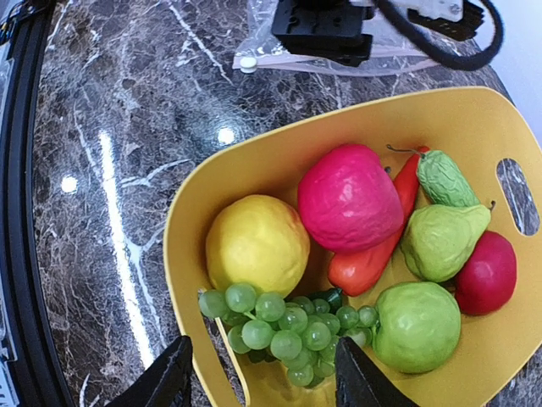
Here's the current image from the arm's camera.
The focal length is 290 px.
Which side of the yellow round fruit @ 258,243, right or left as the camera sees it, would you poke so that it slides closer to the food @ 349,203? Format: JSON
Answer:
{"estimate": "left"}
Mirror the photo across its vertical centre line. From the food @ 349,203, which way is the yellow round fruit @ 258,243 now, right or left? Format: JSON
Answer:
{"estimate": "right"}
